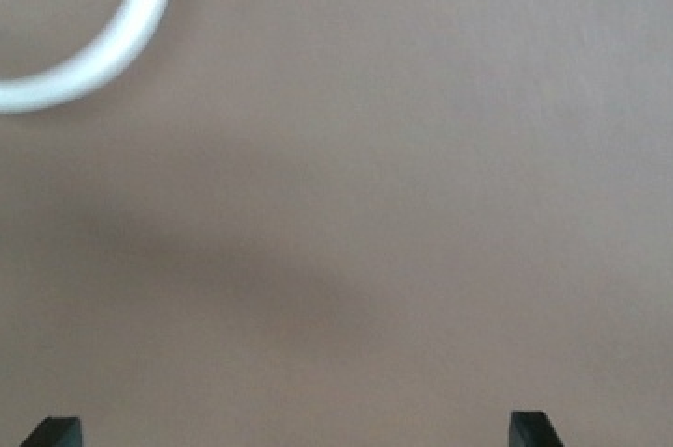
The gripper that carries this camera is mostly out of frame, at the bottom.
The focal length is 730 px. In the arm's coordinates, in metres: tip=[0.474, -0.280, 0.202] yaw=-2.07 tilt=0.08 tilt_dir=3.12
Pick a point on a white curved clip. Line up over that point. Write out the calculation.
White curved clip: at (133, 23)
Going straight down, the gripper lands at: (310, 212)
Gap right in the picture ≈ -0.083 m
Gap up in the picture ≈ 0.098 m
Picture right, in the arm's axes = (cos(yaw), sin(yaw)) = (cos(-2.07), sin(-2.07)) = (-0.479, -0.878)
Picture up, in the arm's axes = (-sin(yaw), cos(yaw)) = (0.878, -0.479)
Move = gap right × picture right + gap up × picture up = -0.083 × (-0.479, -0.878) + 0.098 × (0.878, -0.479) = (0.126, 0.026) m
Target = tip + move = (0.474, -0.280) + (0.126, 0.026) = (0.600, -0.254) m
Distance to move = √(0.126² + 0.026²) = 0.129 m
Lined up already (within 0.02 m)? 0.129 ≥ 0.02, so no
